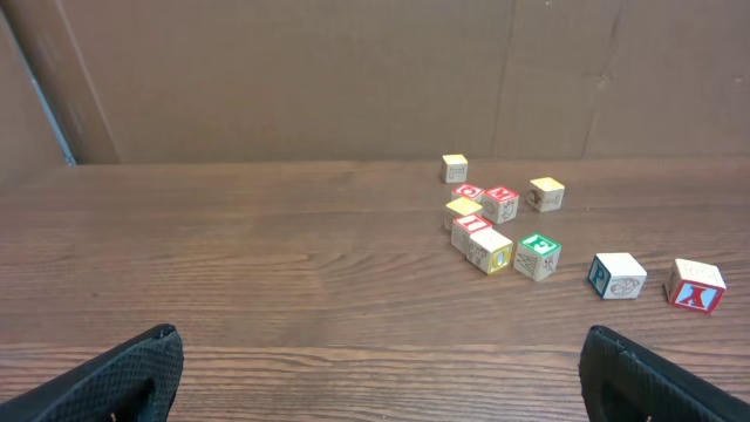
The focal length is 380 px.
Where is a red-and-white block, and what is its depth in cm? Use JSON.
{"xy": [498, 198], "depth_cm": 43.4}
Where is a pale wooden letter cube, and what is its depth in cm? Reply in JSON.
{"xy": [545, 189], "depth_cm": 45.3}
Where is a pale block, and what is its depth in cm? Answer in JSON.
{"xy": [615, 271], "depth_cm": 32.3}
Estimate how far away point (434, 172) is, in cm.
56.9
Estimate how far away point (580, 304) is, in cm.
33.0
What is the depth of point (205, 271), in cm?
38.6
